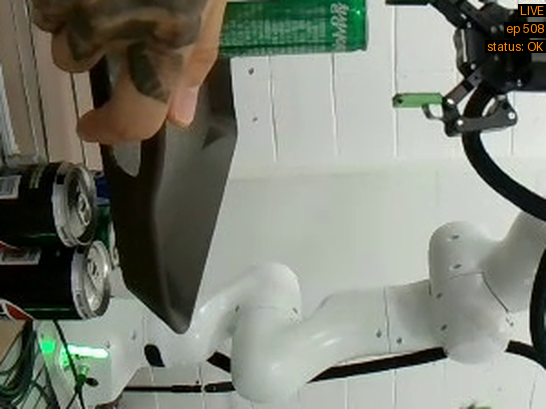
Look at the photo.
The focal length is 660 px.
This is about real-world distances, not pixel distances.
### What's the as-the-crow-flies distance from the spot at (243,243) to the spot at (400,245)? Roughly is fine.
~52 centimeters.

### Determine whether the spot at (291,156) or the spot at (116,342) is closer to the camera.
The spot at (116,342).

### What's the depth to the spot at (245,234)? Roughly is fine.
~215 centimeters.

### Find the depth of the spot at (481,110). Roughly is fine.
~54 centimeters.

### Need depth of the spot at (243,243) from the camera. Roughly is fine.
~216 centimeters.

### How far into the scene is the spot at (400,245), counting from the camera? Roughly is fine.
~214 centimeters.

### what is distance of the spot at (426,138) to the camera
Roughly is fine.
~203 centimeters.

